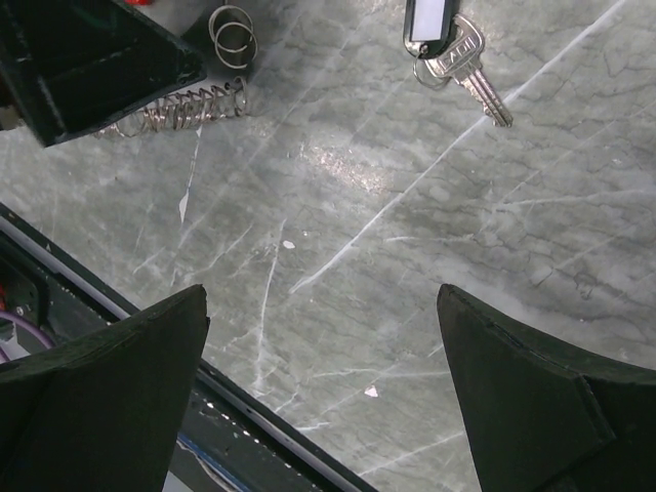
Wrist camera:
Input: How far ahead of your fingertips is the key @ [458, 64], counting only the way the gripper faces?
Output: 9.5 centimetres
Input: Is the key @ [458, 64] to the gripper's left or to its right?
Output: right
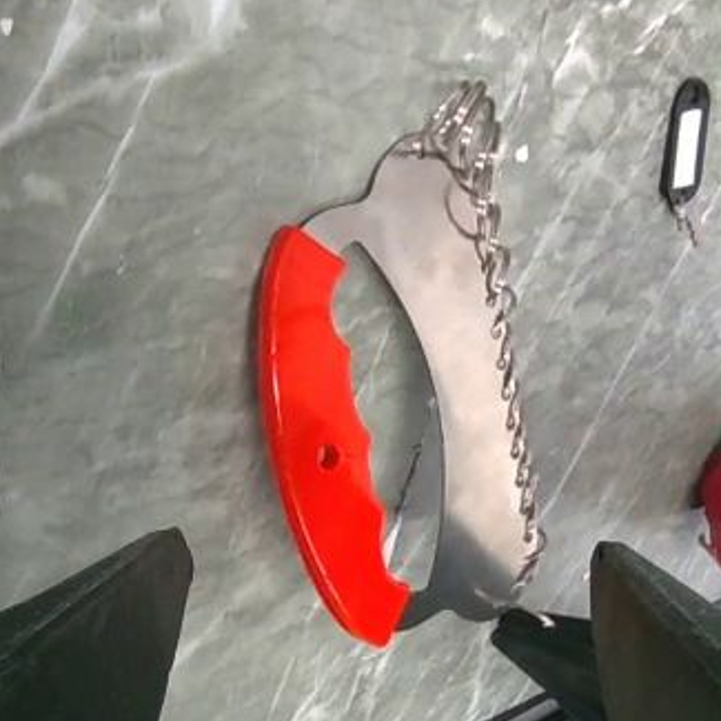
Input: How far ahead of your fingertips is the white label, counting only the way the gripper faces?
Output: 23.8 centimetres
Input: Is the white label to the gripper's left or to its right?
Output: right
